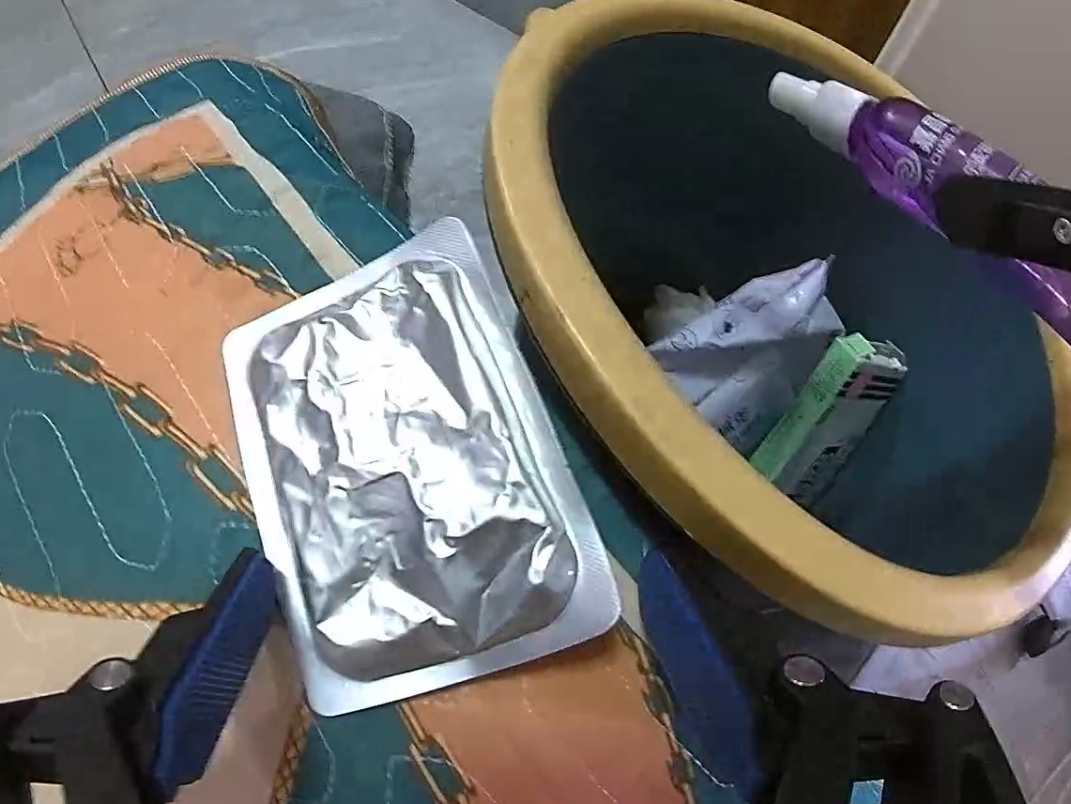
The silver foil packet — how wide is it in reality in centimetres? Just the number.
6.8

i need the depth for the bin
Report lengths in centimetres. Just the number.
23.1

Looking at this photo, what's the depth of the silver foil packet in centimetres? Just the number.
11.6

